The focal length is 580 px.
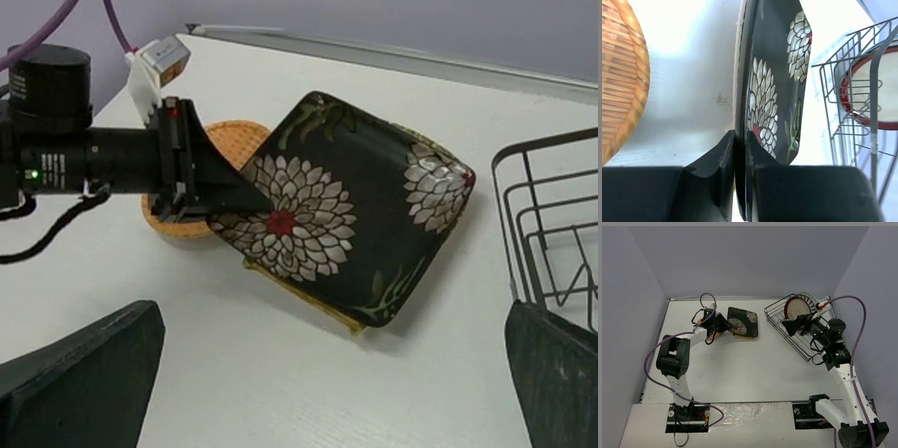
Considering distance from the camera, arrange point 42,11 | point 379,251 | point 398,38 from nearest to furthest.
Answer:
point 379,251, point 398,38, point 42,11

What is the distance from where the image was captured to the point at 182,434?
19.97 inches

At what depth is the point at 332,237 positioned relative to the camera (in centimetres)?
52.6

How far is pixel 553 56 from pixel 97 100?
66.3 centimetres

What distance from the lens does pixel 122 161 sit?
463 mm

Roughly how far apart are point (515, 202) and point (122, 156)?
35.4 centimetres

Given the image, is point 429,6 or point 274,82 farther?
point 274,82

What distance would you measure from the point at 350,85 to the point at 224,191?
11.42 inches

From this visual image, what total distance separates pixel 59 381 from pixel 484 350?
1.369ft

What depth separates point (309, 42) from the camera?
831 mm

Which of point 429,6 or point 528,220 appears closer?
point 528,220

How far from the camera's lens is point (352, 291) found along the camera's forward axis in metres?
0.494

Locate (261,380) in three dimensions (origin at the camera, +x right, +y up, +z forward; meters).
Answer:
(-0.033, -0.139, 0.514)

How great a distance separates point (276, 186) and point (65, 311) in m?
0.286

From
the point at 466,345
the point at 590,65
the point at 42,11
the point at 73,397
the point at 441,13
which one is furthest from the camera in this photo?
the point at 42,11

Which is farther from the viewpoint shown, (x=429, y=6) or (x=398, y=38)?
(x=398, y=38)

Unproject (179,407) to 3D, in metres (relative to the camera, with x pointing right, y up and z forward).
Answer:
(-0.107, -0.166, 0.524)

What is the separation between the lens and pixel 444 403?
44.6 cm

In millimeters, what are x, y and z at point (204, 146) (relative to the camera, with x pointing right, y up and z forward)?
(-82, 67, 509)

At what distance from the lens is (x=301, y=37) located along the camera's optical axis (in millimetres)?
845

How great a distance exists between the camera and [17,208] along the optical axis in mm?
444

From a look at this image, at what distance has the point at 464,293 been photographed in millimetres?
499

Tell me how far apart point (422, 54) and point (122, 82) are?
1.608ft
